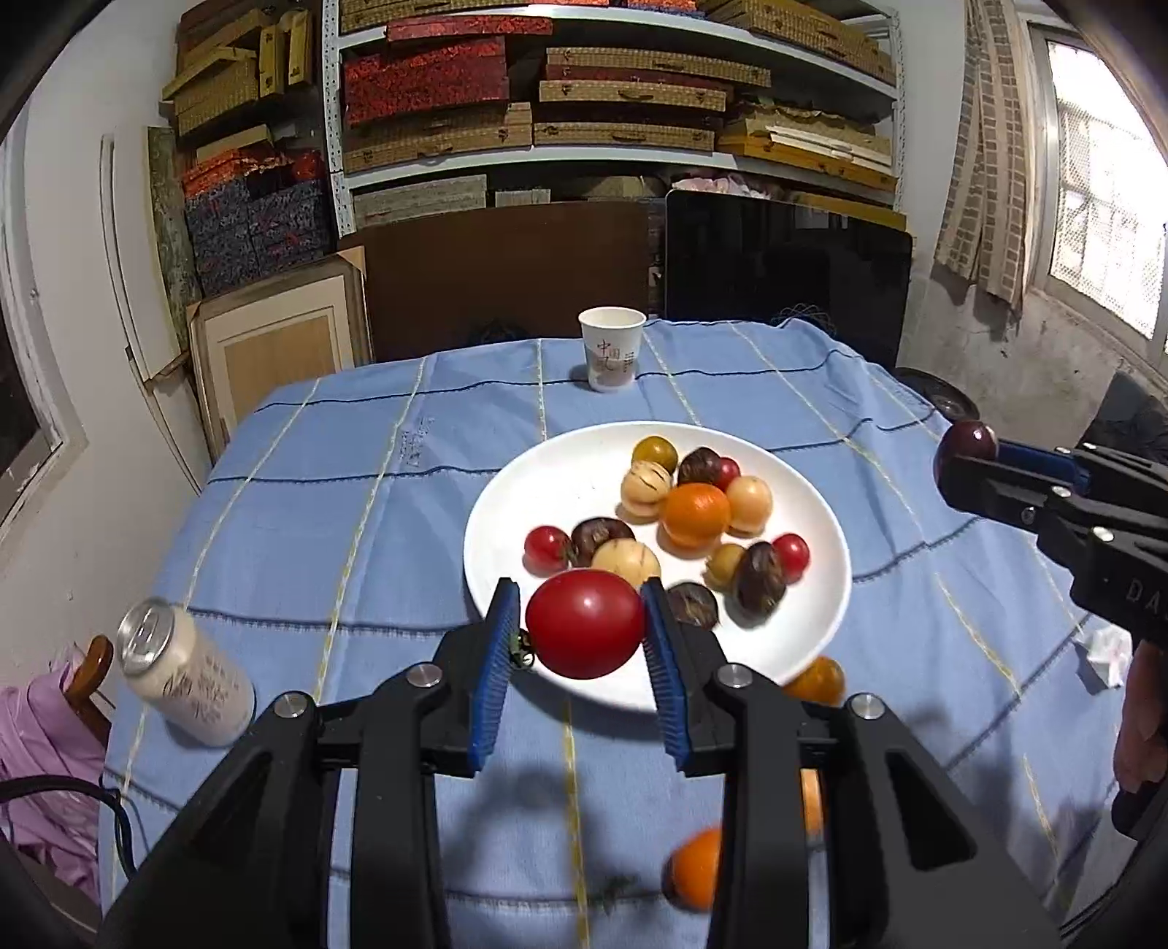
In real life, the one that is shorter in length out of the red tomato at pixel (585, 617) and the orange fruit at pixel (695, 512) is the red tomato.
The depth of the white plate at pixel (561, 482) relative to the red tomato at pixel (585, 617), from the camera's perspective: farther.
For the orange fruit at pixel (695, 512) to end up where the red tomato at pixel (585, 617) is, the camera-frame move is 7.5 cm left, 1.2 cm down and 18.5 cm back.
